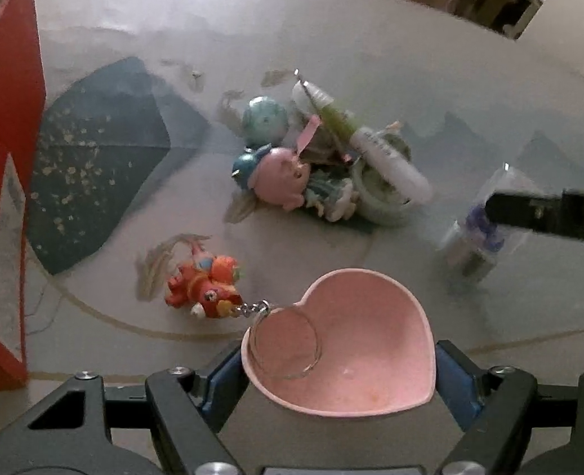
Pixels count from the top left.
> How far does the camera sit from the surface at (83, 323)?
0.192 m
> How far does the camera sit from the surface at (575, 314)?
0.275 m
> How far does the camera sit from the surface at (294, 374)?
0.150 m
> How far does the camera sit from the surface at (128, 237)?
0.224 m
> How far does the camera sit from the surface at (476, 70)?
0.442 m
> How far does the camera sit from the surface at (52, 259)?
0.205 m
